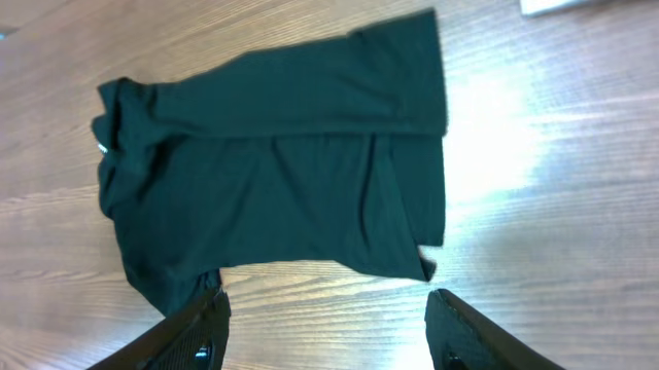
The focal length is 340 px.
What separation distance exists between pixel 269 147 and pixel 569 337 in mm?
385

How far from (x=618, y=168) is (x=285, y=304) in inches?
15.34

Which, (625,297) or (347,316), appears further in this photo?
(347,316)

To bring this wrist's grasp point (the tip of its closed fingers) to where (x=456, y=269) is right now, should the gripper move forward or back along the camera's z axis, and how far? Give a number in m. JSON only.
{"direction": "forward", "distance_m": 0.259}

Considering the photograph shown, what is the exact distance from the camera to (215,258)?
480mm

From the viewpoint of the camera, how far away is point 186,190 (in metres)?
0.51

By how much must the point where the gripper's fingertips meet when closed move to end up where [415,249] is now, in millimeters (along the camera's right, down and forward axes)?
(97, 37, 269)

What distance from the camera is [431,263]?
0.36 m

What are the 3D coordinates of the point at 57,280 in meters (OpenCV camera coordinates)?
(-0.532, 0.191, 0.653)

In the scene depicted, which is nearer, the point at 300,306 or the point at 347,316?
the point at 347,316

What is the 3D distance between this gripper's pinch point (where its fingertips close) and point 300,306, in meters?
0.36

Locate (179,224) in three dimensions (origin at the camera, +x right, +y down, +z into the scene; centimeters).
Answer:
(-22.7, 6.3, 51.4)

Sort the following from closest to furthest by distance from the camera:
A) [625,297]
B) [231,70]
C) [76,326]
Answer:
[625,297]
[231,70]
[76,326]

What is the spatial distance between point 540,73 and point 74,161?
765 millimetres

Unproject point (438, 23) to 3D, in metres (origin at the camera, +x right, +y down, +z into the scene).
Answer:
(0.124, -0.178, 0.368)

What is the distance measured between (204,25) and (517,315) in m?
0.56

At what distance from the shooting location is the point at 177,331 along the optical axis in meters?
0.07

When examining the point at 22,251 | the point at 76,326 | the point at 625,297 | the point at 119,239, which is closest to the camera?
the point at 625,297

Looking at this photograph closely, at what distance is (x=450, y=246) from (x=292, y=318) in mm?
222

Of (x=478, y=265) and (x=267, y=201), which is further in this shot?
(x=267, y=201)

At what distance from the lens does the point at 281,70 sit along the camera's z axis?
17.46 inches

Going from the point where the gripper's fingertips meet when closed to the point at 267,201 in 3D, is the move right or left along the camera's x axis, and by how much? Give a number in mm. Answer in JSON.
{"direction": "left", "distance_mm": 79}

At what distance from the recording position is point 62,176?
2.144ft

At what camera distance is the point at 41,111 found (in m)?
0.69

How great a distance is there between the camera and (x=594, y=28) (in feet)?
1.01

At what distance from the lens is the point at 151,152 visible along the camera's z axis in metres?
0.53

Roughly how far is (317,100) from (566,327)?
0.35m
